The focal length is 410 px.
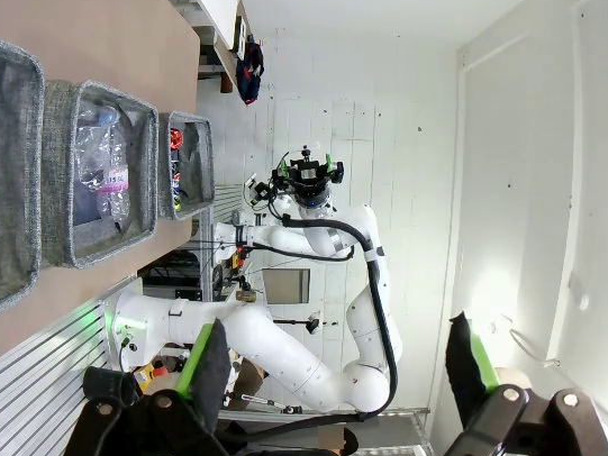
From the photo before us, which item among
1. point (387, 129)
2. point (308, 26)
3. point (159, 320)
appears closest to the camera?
point (159, 320)

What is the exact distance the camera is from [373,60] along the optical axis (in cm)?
348.0

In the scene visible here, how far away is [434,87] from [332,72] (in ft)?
3.147

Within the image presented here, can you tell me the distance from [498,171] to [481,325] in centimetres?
121.6

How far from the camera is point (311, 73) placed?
139.41 inches

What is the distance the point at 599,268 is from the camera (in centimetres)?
167.3

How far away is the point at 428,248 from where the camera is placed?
3.681 m

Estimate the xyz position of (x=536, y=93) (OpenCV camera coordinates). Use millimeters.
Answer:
(1498, -866, 2234)

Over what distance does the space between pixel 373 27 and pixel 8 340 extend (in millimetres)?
3496

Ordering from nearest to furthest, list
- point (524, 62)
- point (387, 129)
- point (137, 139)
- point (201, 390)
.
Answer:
1. point (201, 390)
2. point (137, 139)
3. point (524, 62)
4. point (387, 129)

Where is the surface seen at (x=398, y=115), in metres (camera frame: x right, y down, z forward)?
(0.857, -1.028, 3.549)

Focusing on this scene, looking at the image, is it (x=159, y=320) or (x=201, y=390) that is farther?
(x=159, y=320)

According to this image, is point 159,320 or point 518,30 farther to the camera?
point 518,30

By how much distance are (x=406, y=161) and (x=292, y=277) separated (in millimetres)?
1535

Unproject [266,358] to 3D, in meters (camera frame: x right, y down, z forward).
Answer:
(-0.086, 0.300, 0.900)

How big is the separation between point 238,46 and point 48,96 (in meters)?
2.061

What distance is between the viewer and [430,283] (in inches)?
146.45

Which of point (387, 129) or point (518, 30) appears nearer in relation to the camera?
point (518, 30)

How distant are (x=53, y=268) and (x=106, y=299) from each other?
0.450 meters

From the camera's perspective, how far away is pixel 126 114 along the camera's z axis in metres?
0.627

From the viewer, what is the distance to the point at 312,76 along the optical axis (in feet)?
11.634

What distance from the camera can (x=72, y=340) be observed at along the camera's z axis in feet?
2.380

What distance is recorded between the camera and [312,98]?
358.1 centimetres
